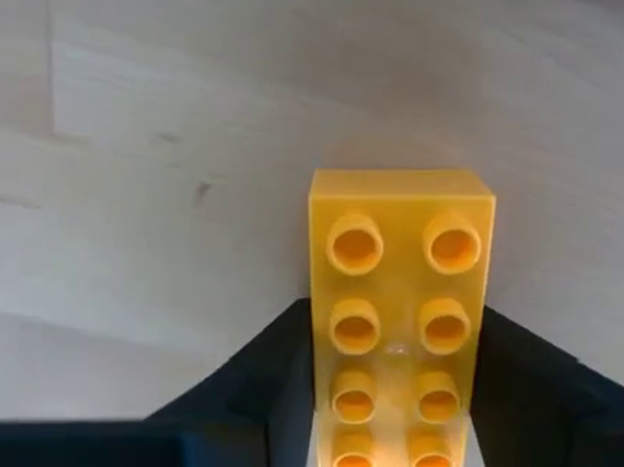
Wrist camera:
**Question:** What distance lies between the yellow brick seen at (399, 321) and the tips of the gripper? Tell me briefly.
**Answer:** 2.8 cm, roughly.

